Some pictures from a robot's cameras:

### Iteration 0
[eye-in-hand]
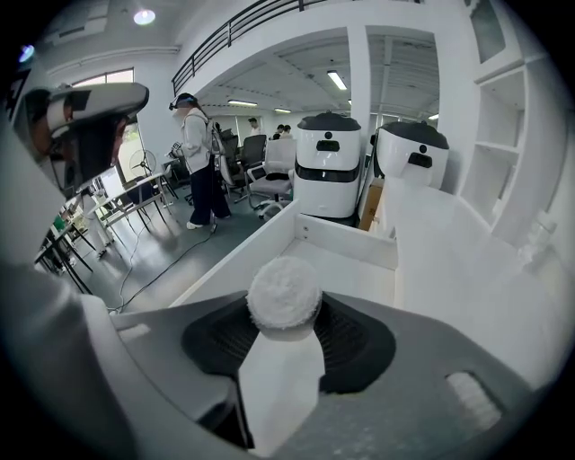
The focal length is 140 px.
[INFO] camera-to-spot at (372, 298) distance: 231 millimeters.
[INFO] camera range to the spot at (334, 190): 1035 millimeters.
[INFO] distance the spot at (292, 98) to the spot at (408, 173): 5175 millimeters.

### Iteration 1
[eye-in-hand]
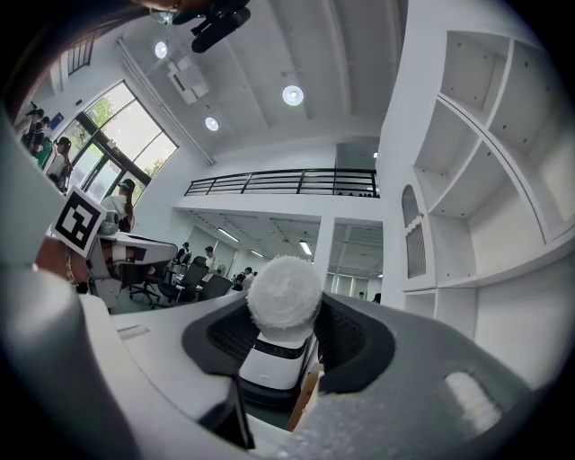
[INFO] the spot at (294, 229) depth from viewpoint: 3528 millimeters.
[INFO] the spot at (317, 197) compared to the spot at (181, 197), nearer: The spot at (317, 197).
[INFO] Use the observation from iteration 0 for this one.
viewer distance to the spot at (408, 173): 676 millimeters.
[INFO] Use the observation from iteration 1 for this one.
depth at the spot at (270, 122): 4159 millimeters.
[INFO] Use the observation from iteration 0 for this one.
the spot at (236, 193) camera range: 2376 millimeters.
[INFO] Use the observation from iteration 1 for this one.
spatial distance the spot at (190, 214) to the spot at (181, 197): 730 millimeters.
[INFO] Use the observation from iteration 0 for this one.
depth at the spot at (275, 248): 313 millimeters.
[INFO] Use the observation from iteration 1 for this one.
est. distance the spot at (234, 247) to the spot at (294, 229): 3976 millimeters.
